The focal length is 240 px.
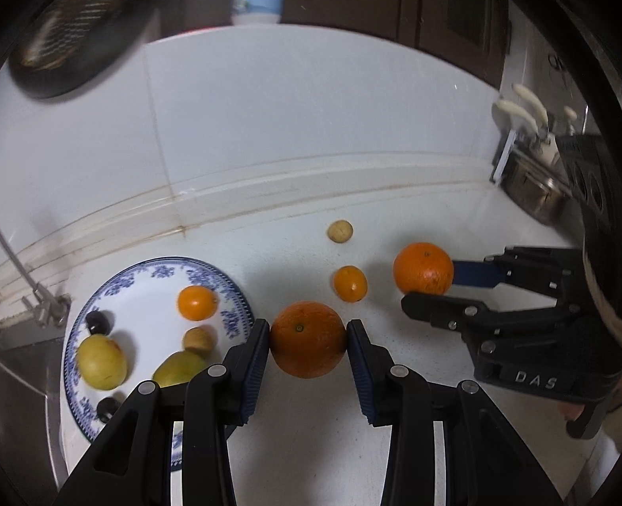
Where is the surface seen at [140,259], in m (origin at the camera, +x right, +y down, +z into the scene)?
(-0.213, 0.006, 0.251)

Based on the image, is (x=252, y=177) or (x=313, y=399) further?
(x=252, y=177)

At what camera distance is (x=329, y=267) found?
258mm

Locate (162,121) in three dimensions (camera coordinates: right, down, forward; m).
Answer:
(-0.164, -0.148, 0.205)

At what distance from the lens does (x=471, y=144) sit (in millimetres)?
414

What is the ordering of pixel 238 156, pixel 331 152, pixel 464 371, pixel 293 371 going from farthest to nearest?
1. pixel 331 152
2. pixel 238 156
3. pixel 464 371
4. pixel 293 371

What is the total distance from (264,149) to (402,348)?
0.892 feet

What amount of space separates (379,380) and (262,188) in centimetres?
28.1

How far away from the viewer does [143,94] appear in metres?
0.172

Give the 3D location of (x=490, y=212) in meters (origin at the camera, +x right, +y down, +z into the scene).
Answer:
(0.355, -0.083, 0.383)

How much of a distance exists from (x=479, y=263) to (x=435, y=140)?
33.7cm

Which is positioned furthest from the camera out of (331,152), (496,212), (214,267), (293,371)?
(496,212)

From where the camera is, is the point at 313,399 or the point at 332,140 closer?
the point at 313,399

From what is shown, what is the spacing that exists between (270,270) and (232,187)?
12.2 cm

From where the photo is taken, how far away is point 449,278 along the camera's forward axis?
14.0 centimetres

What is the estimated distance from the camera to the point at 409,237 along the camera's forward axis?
0.303 meters

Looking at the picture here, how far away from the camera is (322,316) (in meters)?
0.109

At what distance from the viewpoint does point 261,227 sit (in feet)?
0.984

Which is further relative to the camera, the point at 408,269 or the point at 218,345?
the point at 218,345

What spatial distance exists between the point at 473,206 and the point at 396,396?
0.454 meters

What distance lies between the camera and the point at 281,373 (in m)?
0.173

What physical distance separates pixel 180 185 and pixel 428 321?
30.0 cm

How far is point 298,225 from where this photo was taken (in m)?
0.307
